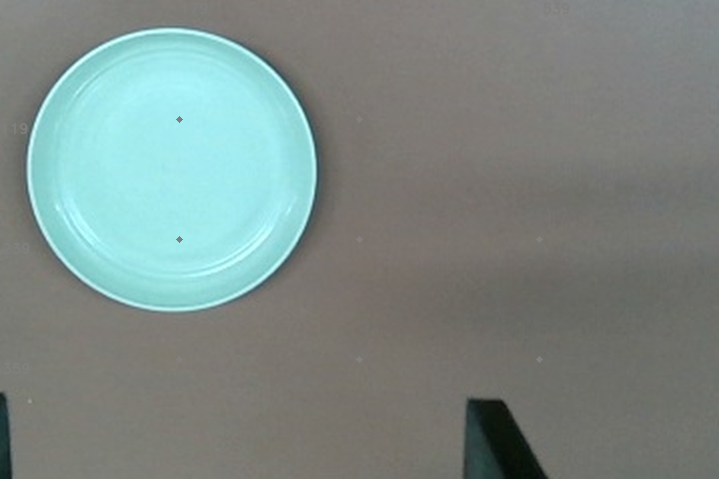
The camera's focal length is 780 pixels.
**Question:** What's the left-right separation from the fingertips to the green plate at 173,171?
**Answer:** left: 2.9 inches

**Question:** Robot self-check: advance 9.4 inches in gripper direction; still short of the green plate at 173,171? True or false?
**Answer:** true

